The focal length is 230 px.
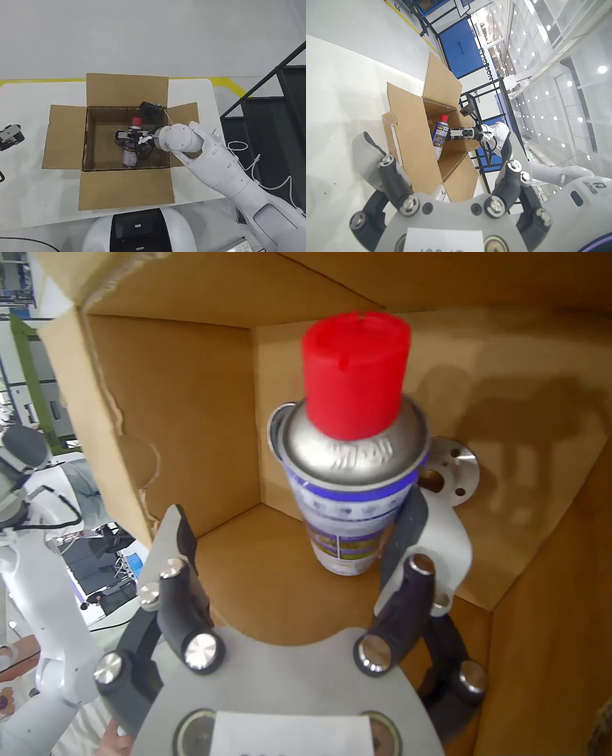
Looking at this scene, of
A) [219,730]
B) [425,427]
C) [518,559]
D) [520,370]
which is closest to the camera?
[219,730]

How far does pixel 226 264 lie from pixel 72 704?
658 mm

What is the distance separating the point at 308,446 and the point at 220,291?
0.388ft

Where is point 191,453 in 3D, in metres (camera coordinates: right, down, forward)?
(-0.106, -0.044, 0.228)

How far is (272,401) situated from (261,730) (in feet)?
0.855

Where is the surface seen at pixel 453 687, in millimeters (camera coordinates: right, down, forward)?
(45, 55, 60)

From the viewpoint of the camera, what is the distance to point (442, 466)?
16.1 centimetres

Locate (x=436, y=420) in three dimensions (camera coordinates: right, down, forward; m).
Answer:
(0.103, -0.057, 0.162)

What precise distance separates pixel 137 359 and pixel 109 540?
343.3 cm

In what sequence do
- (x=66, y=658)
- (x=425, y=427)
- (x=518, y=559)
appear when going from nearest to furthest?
1. (x=425, y=427)
2. (x=518, y=559)
3. (x=66, y=658)

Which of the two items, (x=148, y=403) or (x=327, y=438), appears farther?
(x=148, y=403)

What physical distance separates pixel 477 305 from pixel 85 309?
24.2 cm

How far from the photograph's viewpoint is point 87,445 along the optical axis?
0.230 m

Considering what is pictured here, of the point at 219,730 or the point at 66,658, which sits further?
the point at 66,658

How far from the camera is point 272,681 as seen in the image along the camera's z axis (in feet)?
0.172

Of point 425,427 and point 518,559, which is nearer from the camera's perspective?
point 425,427

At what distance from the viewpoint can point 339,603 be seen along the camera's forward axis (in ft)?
0.654

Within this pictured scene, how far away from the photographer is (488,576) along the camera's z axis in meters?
0.178

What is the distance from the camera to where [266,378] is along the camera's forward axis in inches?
9.62

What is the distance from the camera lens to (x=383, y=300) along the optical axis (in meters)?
0.132

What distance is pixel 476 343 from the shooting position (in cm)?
13.0

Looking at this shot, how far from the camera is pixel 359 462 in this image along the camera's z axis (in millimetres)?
84
